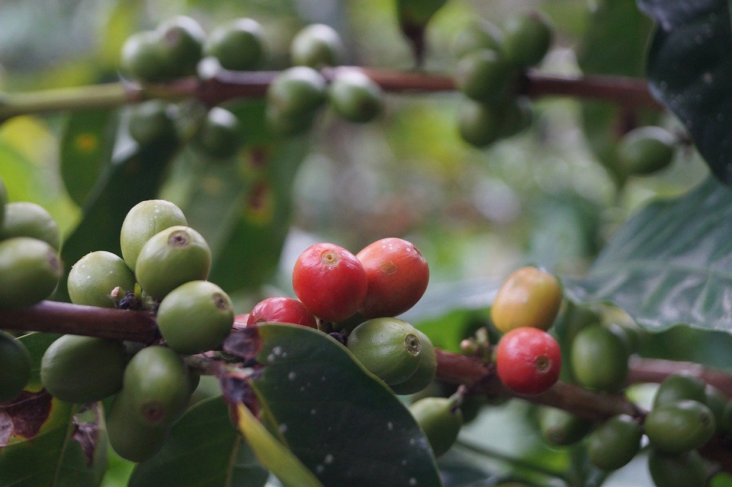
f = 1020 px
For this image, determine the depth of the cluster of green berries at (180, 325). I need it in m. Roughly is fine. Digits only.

0.16

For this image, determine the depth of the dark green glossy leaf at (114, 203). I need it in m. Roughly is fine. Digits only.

0.27

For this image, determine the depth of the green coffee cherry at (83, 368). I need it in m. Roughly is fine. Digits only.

0.16

